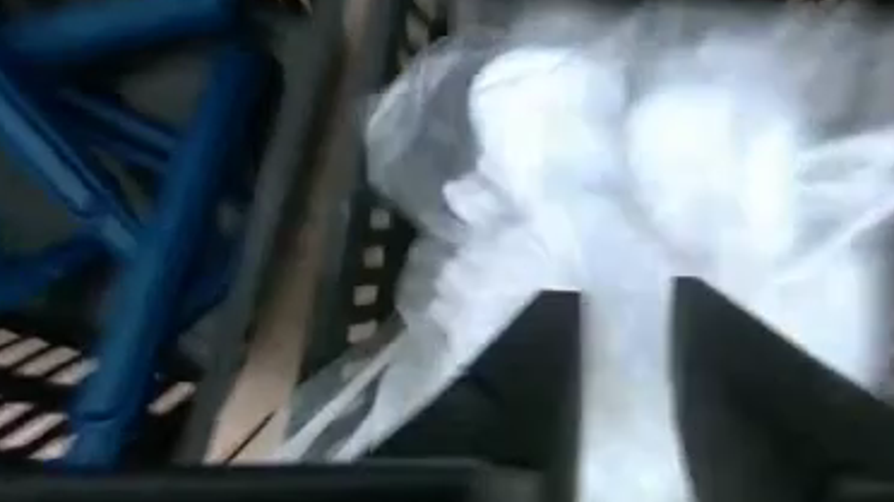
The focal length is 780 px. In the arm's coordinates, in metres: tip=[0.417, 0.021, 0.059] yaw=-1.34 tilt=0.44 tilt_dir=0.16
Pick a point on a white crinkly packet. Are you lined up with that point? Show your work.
White crinkly packet: at (614, 339)
Going straight down, the gripper lands at: (620, 303)
Gap right in the picture ≈ 0.000 m
Gap up in the picture ≈ -0.006 m
Picture right, in the arm's axes = (cos(yaw), sin(yaw)) = (cos(-1.34), sin(-1.34)) = (0.229, -0.973)
Picture up, in the arm's axes = (-sin(yaw), cos(yaw)) = (0.973, 0.229)
Move = gap right × picture right + gap up × picture up = 0.000 × (0.229, -0.973) + (-0.006) × (0.973, 0.229) = (-0.006, -0.001) m
New position = tip + move = (0.417, 0.021) + (-0.006, -0.001) = (0.411, 0.020) m
Length of the move = √((-0.006)² + (-0.001)²) = 0.006 m
Lined up (within 0.02 m)? 0.006 < 0.02, so yes
